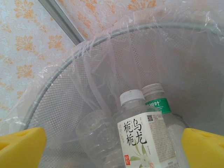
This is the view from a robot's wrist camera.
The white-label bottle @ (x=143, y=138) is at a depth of 17.8 centimetres.
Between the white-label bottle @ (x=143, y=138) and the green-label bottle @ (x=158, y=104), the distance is 7.8 centimetres.
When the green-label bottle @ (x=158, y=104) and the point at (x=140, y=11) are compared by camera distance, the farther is the green-label bottle @ (x=158, y=104).
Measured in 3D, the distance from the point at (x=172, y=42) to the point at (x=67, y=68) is 14.0 centimetres.
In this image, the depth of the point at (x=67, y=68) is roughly 18.8 centimetres.
